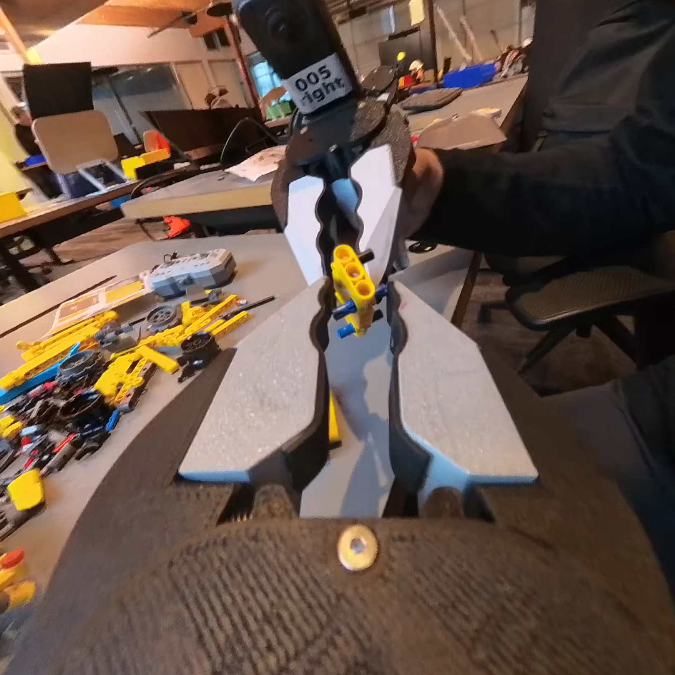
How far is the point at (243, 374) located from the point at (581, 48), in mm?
Around 971mm.
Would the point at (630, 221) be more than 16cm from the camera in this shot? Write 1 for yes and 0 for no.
1
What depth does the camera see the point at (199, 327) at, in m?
Roughly 0.351m from the viewpoint.
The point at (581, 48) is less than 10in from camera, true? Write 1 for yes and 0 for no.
0
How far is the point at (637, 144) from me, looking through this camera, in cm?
Depth: 26.6cm.
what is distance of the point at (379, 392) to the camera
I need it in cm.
Approximately 22.5cm.
